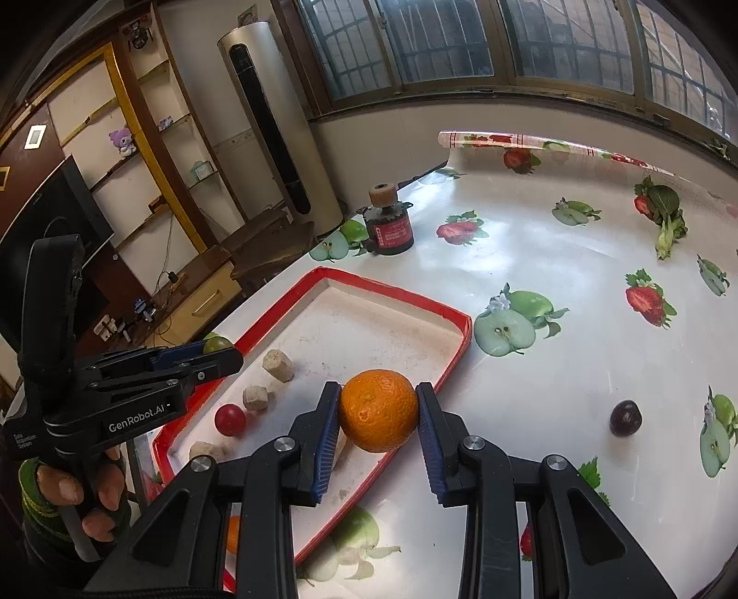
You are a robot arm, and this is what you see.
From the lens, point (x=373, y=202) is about 13.0 inches away.
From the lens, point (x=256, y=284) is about 47.0 inches away.
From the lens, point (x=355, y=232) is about 16.1 inches away.
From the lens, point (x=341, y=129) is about 63.4 inches away.
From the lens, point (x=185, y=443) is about 9.5 inches away.
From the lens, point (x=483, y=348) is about 9.5 inches away.
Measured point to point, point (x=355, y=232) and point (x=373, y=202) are 3.3 inches apart.
